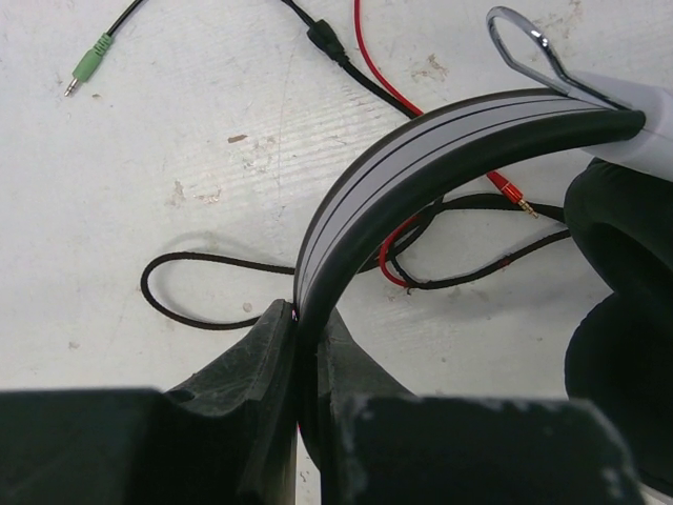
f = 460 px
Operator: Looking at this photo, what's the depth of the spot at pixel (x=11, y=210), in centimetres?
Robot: It's 31 centimetres away.
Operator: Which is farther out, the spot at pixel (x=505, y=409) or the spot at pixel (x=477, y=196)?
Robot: Looks like the spot at pixel (x=477, y=196).
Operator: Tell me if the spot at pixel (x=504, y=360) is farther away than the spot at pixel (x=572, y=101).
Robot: yes
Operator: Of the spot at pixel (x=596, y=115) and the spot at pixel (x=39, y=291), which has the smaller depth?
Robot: The spot at pixel (x=596, y=115) is closer to the camera.
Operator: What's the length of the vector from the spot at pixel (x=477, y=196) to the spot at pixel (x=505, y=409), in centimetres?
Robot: Estimated: 26 centimetres.
